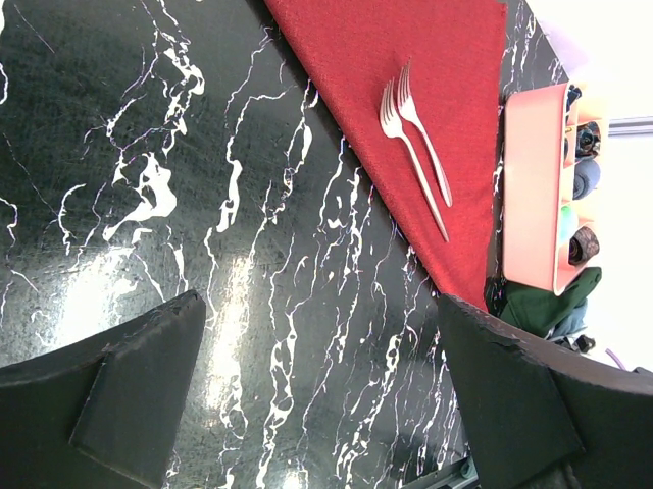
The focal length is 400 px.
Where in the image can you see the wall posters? I don't see any wall posters in this image.
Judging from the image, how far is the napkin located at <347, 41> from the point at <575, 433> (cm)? 33.7 cm
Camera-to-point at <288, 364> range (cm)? 34.6 cm
